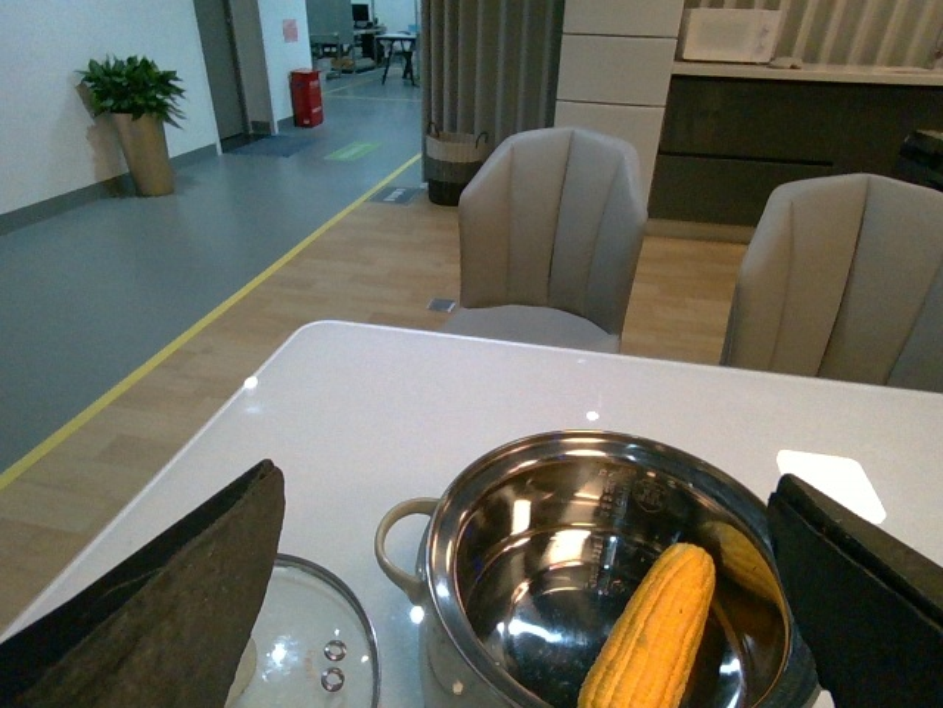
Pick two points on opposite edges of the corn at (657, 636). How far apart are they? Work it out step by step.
Physical size ≈ 4.6 cm
Opposite edges: (619, 617), (695, 655)
Apparent size = √((695 - 619)² + (655 - 617)²) = 85 px
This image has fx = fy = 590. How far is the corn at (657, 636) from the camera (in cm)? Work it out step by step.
Depth = focal length × physical size / apparent size = 590 × 4.6 / 85 = 31.9 cm
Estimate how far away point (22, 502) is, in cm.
154.1
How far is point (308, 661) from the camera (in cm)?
43.2
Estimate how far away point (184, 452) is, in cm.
65.3
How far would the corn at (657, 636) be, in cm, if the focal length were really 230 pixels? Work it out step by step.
Depth = focal length × physical size / apparent size = 230 × 4.6 / 85 = 12.4 cm
